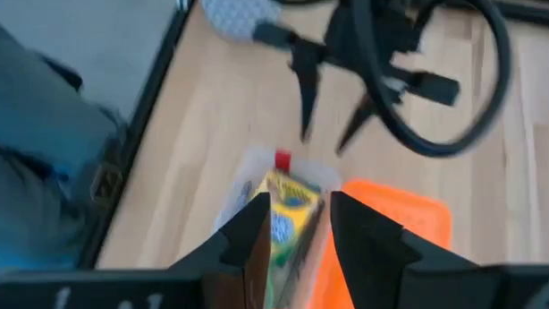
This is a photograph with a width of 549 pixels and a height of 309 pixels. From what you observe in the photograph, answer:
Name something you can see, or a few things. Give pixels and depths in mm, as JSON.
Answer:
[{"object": "small red eraser", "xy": [282, 160], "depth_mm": 403}]

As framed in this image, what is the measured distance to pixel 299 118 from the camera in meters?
0.431

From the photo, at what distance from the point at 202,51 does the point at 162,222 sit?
26.8 cm

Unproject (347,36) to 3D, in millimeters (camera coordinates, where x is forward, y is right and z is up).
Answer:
(242, 61, 98)

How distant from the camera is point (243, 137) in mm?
421

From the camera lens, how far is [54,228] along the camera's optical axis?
1.240 feet

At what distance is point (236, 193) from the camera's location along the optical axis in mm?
390

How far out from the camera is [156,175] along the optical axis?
40.2 cm

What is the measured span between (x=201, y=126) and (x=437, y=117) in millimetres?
355

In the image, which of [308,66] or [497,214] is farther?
[497,214]

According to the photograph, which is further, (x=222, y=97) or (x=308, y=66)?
(x=222, y=97)

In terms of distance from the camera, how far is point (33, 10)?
1.507 m

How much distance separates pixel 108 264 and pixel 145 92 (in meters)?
0.243

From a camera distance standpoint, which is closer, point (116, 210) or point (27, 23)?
point (116, 210)

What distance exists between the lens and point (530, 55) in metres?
0.476

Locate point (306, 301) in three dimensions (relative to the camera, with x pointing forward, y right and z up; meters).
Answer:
(0.345, 0.038, -0.176)

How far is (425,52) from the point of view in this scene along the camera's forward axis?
1.553 ft

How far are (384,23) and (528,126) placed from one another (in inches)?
15.66
